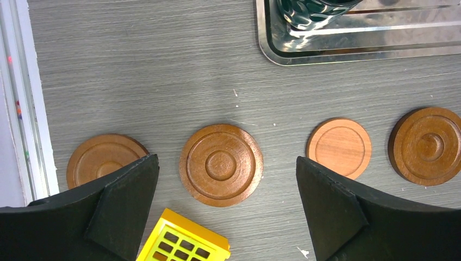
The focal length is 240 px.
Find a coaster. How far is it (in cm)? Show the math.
Location: (221, 155)
Edges: (192, 136), (250, 194)
Span in pixels = √((250 - 192)² + (194 - 136)²) = 82 px
Real span ≈ 10.8 cm
Depth = focal length × real span / span in pixels = 240 × 10.8 / 82 = 31.6 cm
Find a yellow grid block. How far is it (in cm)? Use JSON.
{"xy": [181, 241], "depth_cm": 28.8}
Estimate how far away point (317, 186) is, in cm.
11.3
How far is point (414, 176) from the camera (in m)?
0.32
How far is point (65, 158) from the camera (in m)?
0.30
